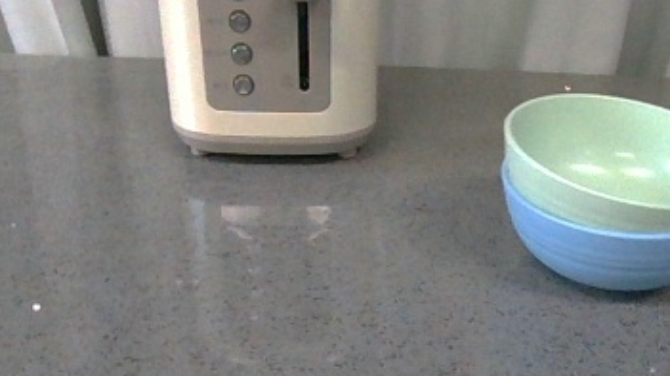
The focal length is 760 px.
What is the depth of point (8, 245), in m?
0.449
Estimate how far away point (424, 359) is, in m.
0.373
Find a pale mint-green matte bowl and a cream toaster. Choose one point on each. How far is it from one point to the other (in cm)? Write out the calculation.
Pale mint-green matte bowl: at (632, 159), depth ≈ 48.7 cm
Cream toaster: at (270, 6), depth ≈ 48.8 cm
Gap in the image plane ≈ 25.2 cm
Depth gap = 48.8 − 48.7 = 0.1 cm
Distance = √(gap in the image plane² + depth gap²) = √(25.2² + 0.1²) = 25.2 cm
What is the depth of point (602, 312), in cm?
41.2
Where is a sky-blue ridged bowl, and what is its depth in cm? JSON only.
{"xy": [619, 254], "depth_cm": 38.8}
